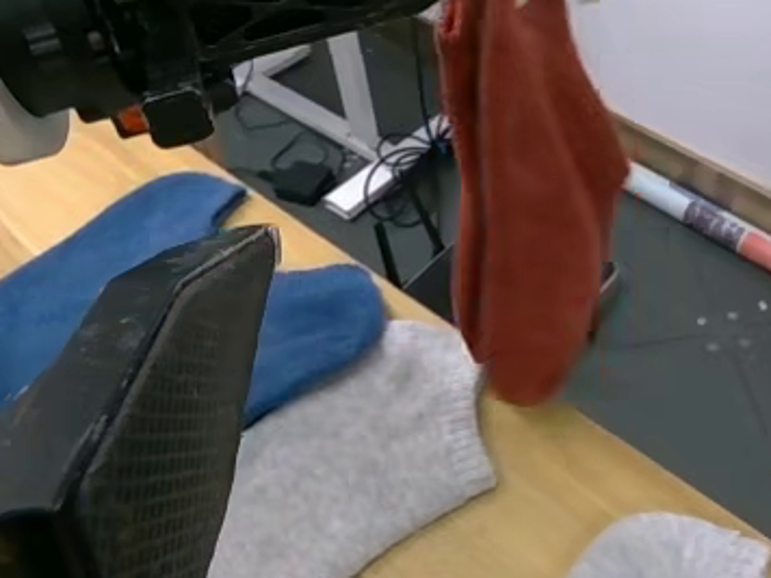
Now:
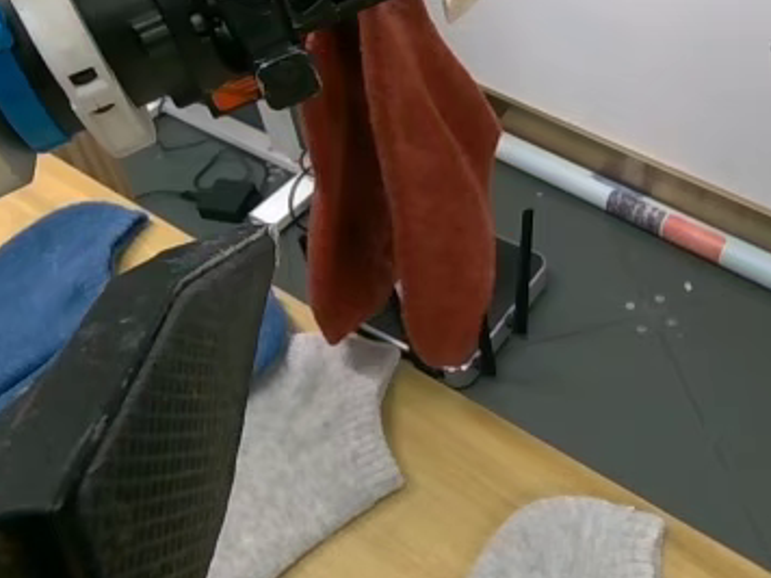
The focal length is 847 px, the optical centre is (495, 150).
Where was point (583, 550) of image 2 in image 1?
[683, 571]
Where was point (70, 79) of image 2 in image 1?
moved
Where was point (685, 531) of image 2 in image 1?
out of view
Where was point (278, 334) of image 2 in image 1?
[374, 319]
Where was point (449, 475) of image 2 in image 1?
[544, 478]
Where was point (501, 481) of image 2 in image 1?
[597, 490]
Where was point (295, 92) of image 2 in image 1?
moved
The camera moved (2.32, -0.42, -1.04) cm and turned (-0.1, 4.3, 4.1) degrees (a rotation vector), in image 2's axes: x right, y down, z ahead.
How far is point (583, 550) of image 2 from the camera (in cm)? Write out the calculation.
Same point in image 1: (683, 571)
Lens distortion: small
Without the rotation = (683, 571) rotated by (0.1, -4.3, -4.1) degrees = (646, 551)
Disparity in x = 646 - 583 = 63 px
Pixels from centre = 646 - 495 = 151 px
Depth = (focal length × move right - pixels from centre × move ahead) / disparity = (847 × 2.32 - 151 × (-1.04)) / 63 = (1965.04 - (-157.04)) / 63 = 2122.08 / 63 = 33.7 cm
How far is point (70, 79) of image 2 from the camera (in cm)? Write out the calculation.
Same point in image 1: it moved, so can't triangulate
Estimated depth ≈ 17.3 cm
